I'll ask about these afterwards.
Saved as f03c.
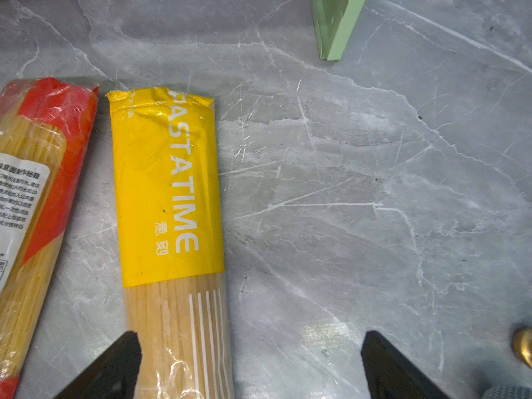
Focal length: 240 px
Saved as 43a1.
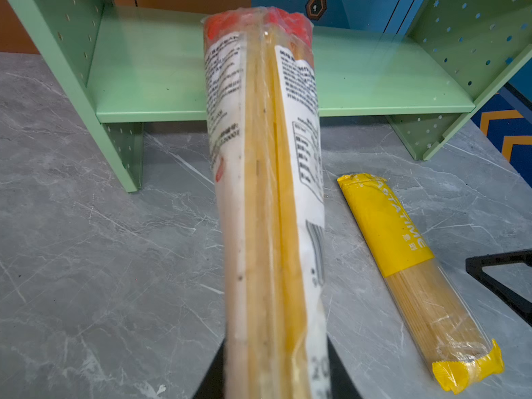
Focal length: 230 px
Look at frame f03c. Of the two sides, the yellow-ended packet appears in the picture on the left.
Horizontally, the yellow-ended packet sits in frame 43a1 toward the right.
